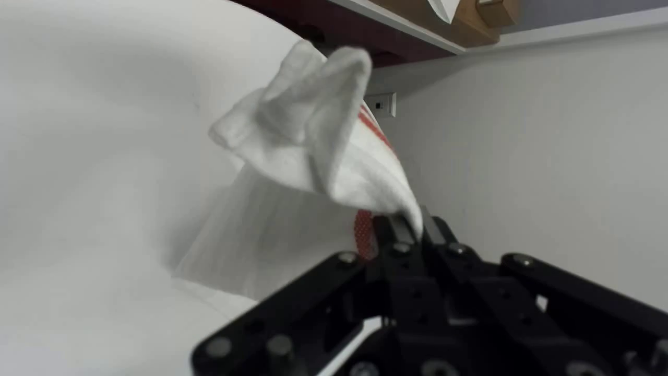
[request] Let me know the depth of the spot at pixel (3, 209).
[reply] 33.3 cm.
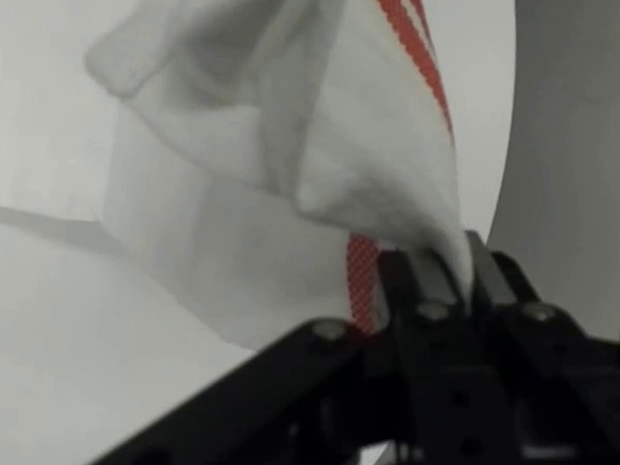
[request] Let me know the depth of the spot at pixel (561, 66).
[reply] 85.5 cm.
